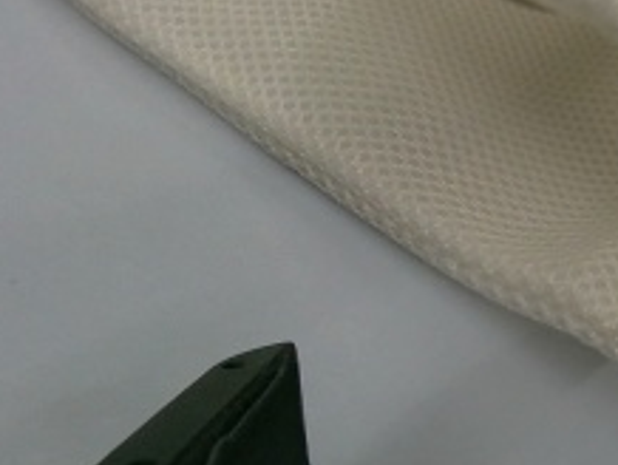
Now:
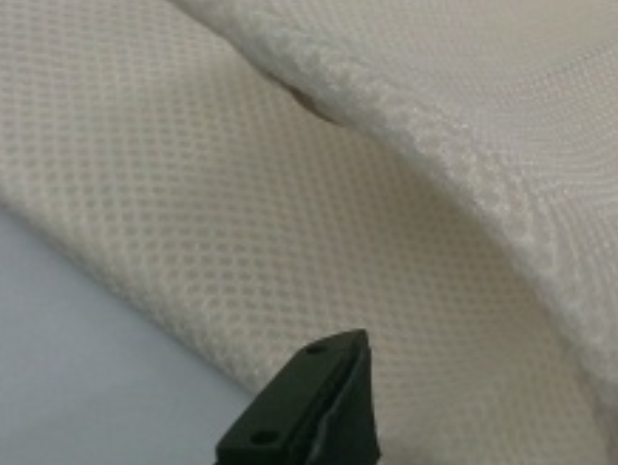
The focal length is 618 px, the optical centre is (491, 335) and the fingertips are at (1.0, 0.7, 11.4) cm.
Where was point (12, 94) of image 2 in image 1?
out of view
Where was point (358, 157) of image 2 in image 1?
[505, 24]
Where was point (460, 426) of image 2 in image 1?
[604, 267]
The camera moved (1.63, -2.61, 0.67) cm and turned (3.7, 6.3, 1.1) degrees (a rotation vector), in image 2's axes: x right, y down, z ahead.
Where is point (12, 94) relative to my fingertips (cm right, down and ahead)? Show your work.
Same point in image 1: out of view, so can't triangulate
Depth ~ 17.2 cm
Right of the camera ~ -13.5 cm
Down from the camera ~ -6.8 cm
Offset = (right, down, depth) - fingertips = (-13.5, -6.8, 17.2) - (1.0, 0.7, 11.4) = (-14.5, -7.5, 5.8) cm
Between the fingers? no
